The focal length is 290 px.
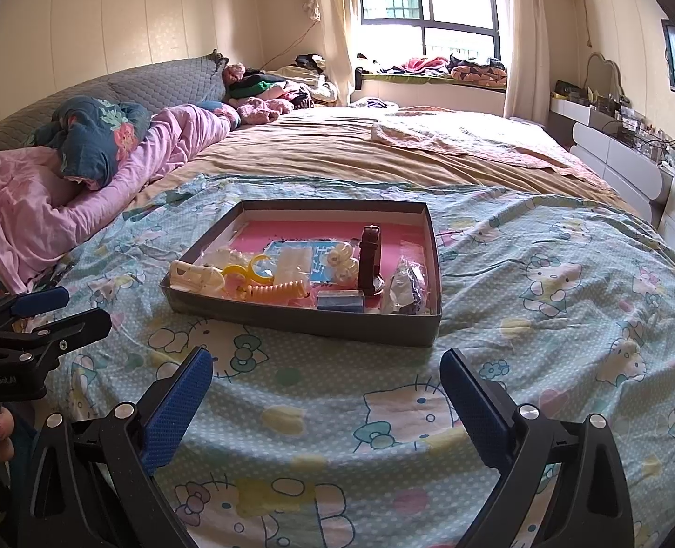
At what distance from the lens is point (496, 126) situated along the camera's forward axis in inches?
43.07

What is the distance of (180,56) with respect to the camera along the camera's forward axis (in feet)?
4.857

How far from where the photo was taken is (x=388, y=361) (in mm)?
242

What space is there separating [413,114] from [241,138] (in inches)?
34.87

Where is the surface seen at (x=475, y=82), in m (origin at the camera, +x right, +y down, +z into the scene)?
(1.351, -1.837, 2.053)

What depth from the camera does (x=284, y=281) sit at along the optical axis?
1.022ft

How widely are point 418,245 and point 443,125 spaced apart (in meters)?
0.966

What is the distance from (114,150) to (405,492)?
2.800 feet

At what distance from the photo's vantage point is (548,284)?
27.8cm

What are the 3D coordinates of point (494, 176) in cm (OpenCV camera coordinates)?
(37.8, -23.3, 58.1)

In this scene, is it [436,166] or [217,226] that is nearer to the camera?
[217,226]

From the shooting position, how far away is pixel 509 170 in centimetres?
60.0

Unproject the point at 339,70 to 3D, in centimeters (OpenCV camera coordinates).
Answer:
(3.9, -187.0, 213.6)

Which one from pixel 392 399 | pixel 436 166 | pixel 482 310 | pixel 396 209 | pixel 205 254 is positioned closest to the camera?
pixel 392 399

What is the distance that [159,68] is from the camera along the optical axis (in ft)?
4.167

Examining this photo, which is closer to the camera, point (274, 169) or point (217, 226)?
point (217, 226)

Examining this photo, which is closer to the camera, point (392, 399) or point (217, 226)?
point (392, 399)

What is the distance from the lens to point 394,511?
0.135 m

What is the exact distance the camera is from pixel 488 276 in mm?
301

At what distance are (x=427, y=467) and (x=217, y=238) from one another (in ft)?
1.280

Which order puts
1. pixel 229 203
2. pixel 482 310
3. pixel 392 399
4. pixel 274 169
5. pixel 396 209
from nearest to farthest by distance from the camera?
1. pixel 392 399
2. pixel 482 310
3. pixel 396 209
4. pixel 229 203
5. pixel 274 169

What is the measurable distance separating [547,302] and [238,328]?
0.347 meters

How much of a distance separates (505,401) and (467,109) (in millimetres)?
2974
